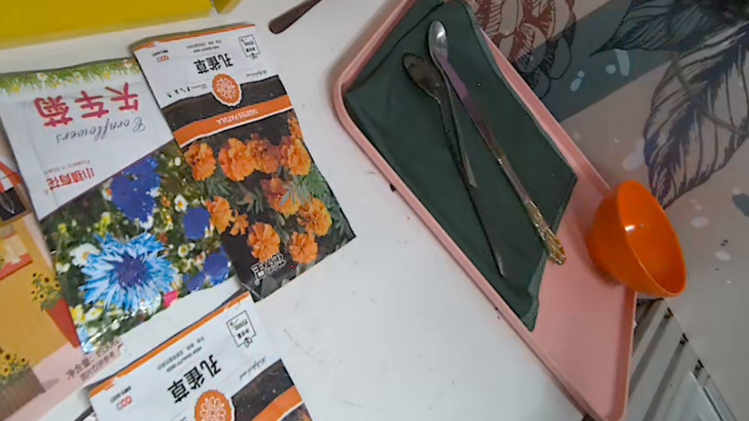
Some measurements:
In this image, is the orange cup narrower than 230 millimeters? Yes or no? yes
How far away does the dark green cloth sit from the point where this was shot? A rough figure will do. 526 millimeters
